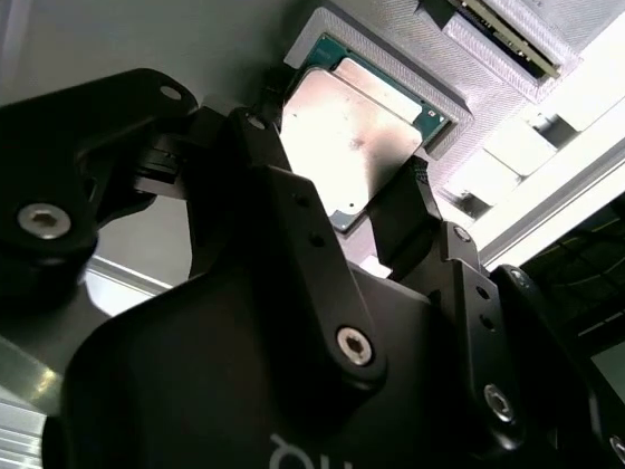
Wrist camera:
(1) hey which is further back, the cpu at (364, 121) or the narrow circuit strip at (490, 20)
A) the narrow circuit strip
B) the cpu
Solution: B
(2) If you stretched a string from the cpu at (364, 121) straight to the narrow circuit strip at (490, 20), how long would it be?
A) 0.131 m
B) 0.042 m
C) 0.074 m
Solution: B
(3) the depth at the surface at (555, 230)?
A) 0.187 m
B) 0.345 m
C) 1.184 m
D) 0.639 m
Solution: A
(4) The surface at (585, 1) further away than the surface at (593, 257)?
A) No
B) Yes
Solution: A
